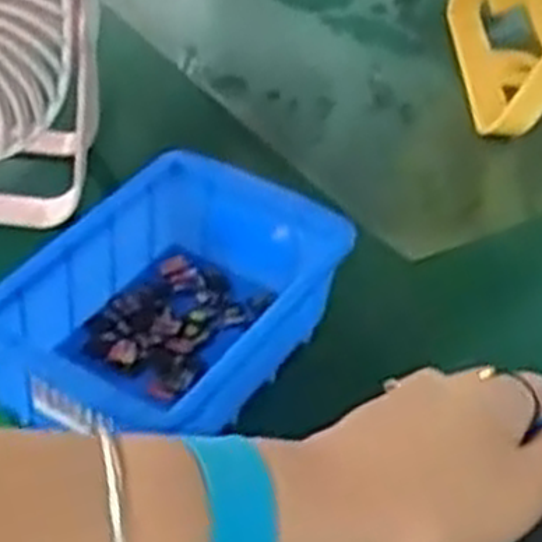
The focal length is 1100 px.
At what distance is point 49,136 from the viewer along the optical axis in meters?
0.57

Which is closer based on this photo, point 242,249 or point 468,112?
point 242,249

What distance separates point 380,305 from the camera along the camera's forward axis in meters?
0.65

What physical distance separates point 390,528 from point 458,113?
350 millimetres

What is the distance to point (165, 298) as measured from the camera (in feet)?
1.60

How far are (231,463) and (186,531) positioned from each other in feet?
0.08

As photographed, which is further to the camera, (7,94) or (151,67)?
(151,67)

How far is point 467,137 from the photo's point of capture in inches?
24.93

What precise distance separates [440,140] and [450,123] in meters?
0.01

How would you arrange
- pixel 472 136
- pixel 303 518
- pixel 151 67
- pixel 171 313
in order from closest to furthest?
1. pixel 303 518
2. pixel 171 313
3. pixel 472 136
4. pixel 151 67

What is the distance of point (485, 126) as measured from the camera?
623 mm

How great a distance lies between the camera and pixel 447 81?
0.66 metres

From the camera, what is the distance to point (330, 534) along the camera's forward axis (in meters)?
0.33

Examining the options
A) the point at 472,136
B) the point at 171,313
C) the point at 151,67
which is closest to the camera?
the point at 171,313

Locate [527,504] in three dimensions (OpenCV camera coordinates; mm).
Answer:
(80, 74, 357)

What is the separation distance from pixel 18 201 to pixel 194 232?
0.09 m

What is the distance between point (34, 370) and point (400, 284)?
0.972 ft

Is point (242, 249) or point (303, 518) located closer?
point (303, 518)

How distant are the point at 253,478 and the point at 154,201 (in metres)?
0.19

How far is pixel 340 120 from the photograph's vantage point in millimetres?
646

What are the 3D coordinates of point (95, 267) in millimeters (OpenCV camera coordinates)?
(-75, -2, 468)

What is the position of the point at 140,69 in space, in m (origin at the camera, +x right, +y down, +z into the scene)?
(-0.085, -0.131, 0.715)

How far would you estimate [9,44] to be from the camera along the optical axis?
48.3cm
